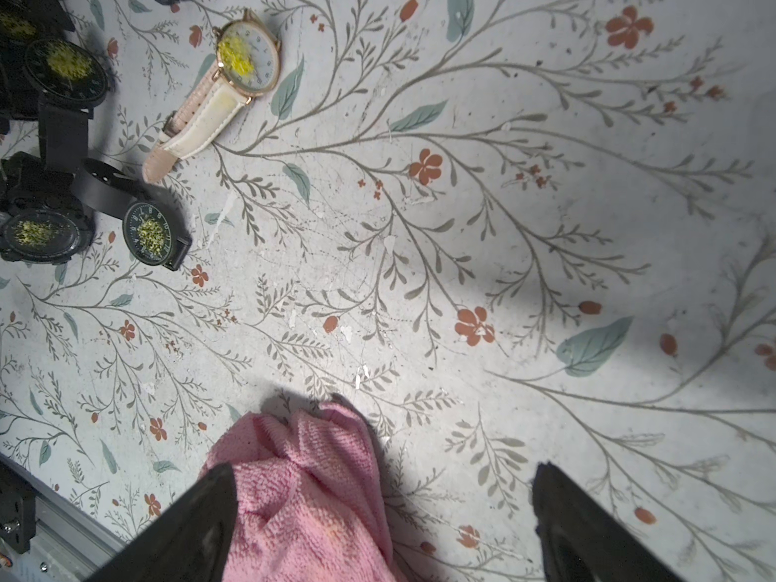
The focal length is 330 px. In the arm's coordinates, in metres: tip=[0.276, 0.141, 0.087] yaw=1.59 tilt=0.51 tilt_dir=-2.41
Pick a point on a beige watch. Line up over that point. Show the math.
Beige watch: pixel (241, 75)
Where the gripper would land: (447, 386)
Offset right in the image ≈ -0.107 m
Offset up in the image ≈ 0.150 m
Image right, in the arm's axes = (cos(yaw), sin(yaw)) = (cos(1.59), sin(1.59)) = (-0.019, 1.000)
Image up, in the arm's axes = (-sin(yaw), cos(yaw)) = (-1.000, -0.019)
Move = offset right × image right + offset up × image up = -0.107 × (-0.019, 1.000) + 0.150 × (-1.000, -0.019) = (-0.148, -0.110) m
Target = tip + move = (0.276, 0.141) + (-0.148, -0.110) = (0.128, 0.031) m
Length of the move = √((-0.148)² + (-0.110)²) = 0.184 m
Lined up before moving (within 0.02 m)? 0.184 ≥ 0.02, so no
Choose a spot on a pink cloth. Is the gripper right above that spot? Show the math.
Pink cloth: pixel (310, 536)
Where the gripper would land: (447, 386)
Offset right in the image ≈ -0.058 m
Offset up in the image ≈ -0.067 m
Image right, in the arm's axes = (cos(yaw), sin(yaw)) = (cos(1.59), sin(1.59)) = (-0.019, 1.000)
Image up, in the arm's axes = (-sin(yaw), cos(yaw)) = (-1.000, -0.019)
Move = offset right × image right + offset up × image up = -0.058 × (-0.019, 1.000) + (-0.067) × (-1.000, -0.019) = (0.068, -0.057) m
Target = tip + move = (0.276, 0.141) + (0.068, -0.057) = (0.344, 0.084) m
Length of the move = √(0.068² + (-0.057)²) = 0.089 m
Lined up (within 0.02 m)? 0.089 ≥ 0.02, so no
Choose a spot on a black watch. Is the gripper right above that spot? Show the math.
Black watch: pixel (105, 189)
Where the gripper would land: (447, 386)
Offset right in the image ≈ -0.214 m
Offset up in the image ≈ 0.100 m
Image right, in the arm's axes = (cos(yaw), sin(yaw)) = (cos(1.59), sin(1.59)) = (-0.019, 1.000)
Image up, in the arm's axes = (-sin(yaw), cos(yaw)) = (-1.000, -0.019)
Move = offset right × image right + offset up × image up = -0.214 × (-0.019, 1.000) + 0.100 × (-1.000, -0.019) = (-0.096, -0.216) m
Target = tip + move = (0.276, 0.141) + (-0.096, -0.216) = (0.180, -0.075) m
Length of the move = √((-0.096)² + (-0.216)²) = 0.236 m
Lined up (within 0.02 m)? 0.236 ≥ 0.02, so no
